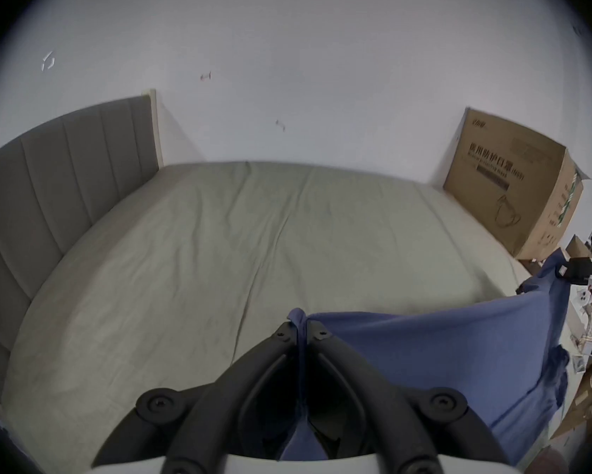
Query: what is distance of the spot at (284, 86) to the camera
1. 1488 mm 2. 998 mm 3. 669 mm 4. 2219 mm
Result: 3
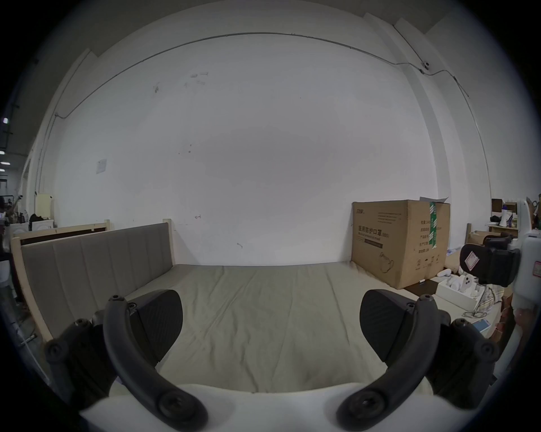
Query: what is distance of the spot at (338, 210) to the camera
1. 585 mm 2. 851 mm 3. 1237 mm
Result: 3
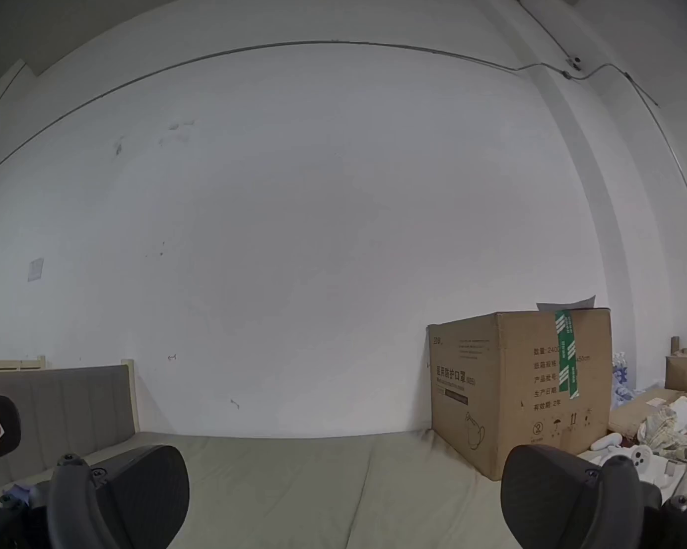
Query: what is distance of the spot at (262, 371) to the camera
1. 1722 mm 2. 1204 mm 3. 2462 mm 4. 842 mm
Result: 2
